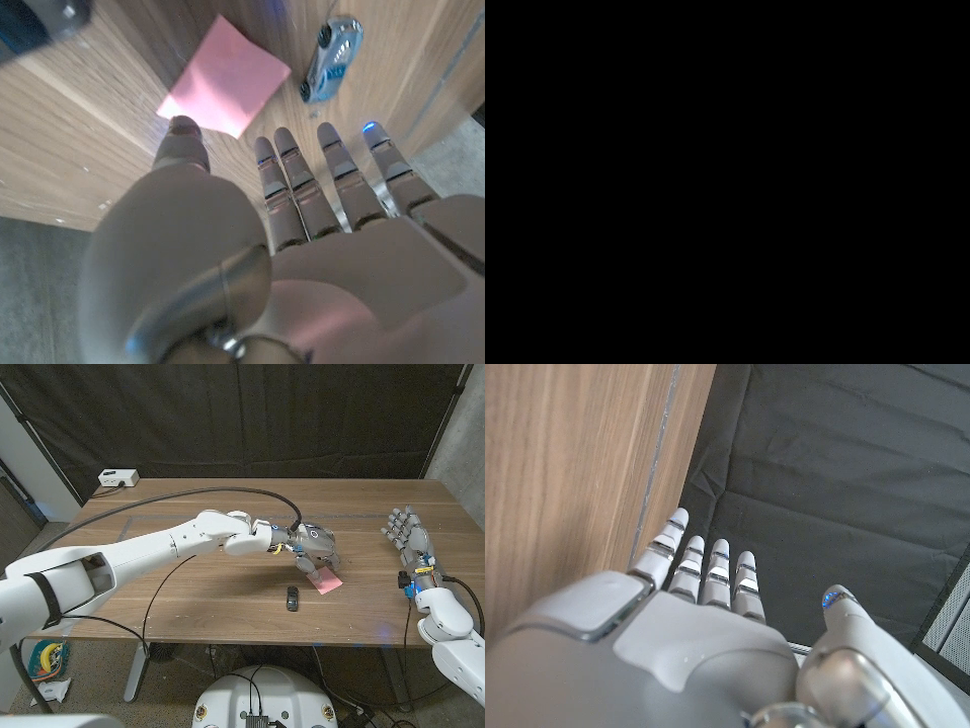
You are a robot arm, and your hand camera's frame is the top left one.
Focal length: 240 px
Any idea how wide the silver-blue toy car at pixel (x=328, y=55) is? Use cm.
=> 3.1 centimeters
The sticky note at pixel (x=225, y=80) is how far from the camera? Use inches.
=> 6.9 inches
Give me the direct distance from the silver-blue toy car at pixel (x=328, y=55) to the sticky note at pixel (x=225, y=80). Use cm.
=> 8.0 centimeters
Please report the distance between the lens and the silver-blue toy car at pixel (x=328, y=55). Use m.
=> 0.184 meters
